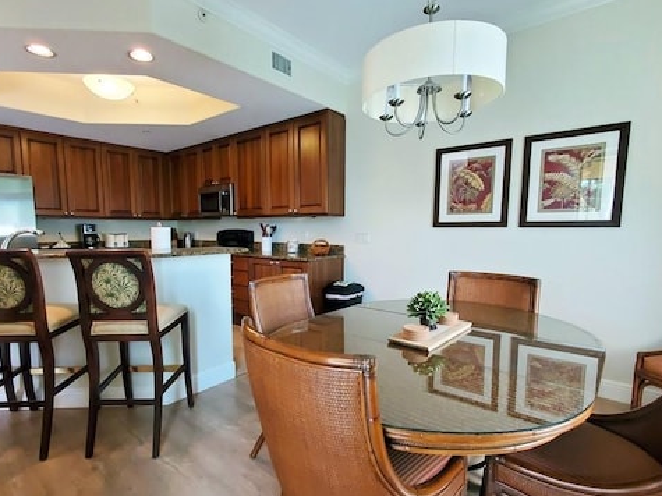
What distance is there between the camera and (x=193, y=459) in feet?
5.73

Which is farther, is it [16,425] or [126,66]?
[126,66]

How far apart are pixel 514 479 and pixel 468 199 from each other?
7.81 feet

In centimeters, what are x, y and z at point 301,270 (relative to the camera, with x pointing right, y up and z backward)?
(-33, -25, -366)

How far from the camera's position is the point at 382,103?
5.95ft

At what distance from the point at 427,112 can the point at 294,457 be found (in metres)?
1.67

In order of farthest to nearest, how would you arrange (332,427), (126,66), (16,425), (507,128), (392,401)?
1. (507,128)
2. (126,66)
3. (16,425)
4. (392,401)
5. (332,427)

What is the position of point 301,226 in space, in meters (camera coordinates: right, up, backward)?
(-0.39, 0.25, -4.32)

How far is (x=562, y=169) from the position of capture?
2.76m

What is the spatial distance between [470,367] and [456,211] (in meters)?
2.16

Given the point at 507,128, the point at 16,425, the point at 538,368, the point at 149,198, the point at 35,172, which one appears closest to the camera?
the point at 538,368

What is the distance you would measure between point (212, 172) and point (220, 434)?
3511mm

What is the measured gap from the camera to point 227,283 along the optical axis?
2.75 metres

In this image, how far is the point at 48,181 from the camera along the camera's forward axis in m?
3.85

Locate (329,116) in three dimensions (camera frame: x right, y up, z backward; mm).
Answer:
(-46, 1296, -3651)

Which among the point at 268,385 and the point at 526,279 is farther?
the point at 526,279

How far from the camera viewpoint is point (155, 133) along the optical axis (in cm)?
416

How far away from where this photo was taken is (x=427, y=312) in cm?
152

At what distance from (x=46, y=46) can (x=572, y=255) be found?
3748 mm

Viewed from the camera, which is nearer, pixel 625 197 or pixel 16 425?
pixel 16 425

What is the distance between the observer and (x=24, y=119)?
11.2ft

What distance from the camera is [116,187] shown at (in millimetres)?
4533

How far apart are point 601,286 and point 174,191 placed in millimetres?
4988
